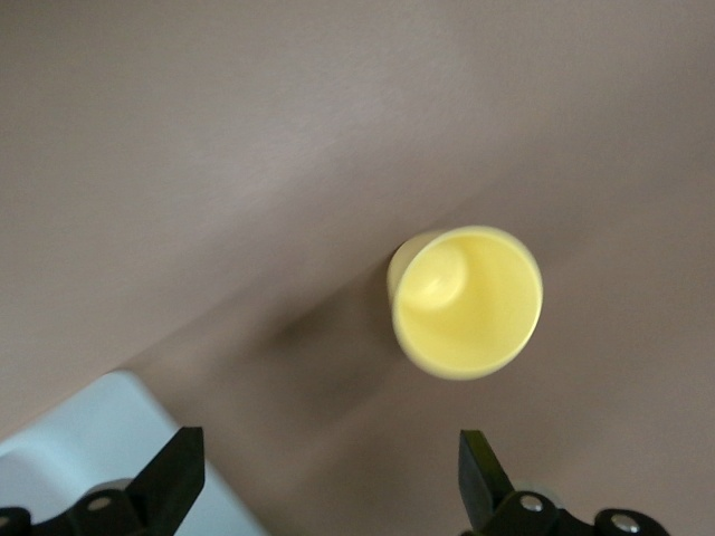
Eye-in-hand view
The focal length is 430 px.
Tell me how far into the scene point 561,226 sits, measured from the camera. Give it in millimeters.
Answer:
292
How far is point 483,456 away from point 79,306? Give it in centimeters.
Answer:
25.6
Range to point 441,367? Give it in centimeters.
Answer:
24.0
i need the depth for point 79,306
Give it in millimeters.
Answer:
268
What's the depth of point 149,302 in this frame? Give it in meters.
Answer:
0.272
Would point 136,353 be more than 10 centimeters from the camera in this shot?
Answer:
Yes
